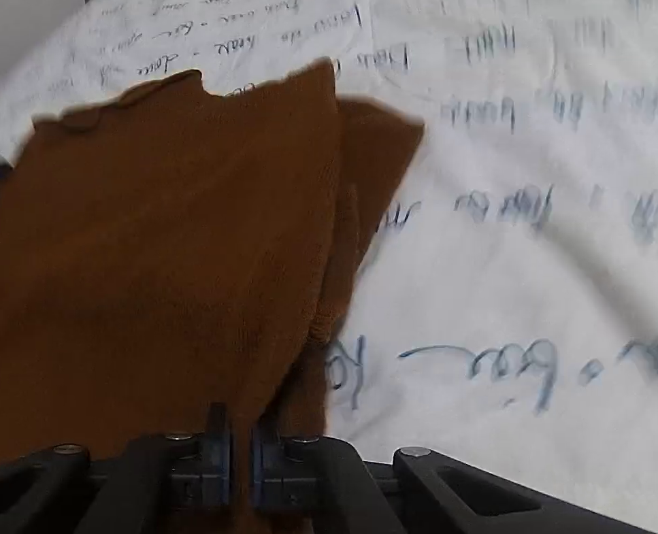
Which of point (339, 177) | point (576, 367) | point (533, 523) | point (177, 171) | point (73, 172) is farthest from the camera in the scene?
point (73, 172)

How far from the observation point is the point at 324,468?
89 mm

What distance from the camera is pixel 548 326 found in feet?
0.493

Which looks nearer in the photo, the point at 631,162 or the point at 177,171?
the point at 631,162

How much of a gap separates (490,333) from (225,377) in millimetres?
87

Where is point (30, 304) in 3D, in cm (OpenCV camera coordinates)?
(-15.1, 1.8, 22.6)

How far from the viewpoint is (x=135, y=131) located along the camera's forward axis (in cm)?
32.5

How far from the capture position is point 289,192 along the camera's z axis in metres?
0.219

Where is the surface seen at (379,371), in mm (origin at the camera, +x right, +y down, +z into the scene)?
(17, 33, 161)

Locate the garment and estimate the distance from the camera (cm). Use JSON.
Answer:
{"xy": [146, 249], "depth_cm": 22.3}

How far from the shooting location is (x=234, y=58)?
0.360m

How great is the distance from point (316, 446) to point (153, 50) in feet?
1.416

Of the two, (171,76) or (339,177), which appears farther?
(171,76)

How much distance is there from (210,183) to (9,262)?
0.141 meters

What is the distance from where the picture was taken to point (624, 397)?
126 mm

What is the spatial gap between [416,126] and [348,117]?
0.036 metres

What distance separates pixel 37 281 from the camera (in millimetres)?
239

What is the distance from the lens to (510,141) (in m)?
0.207
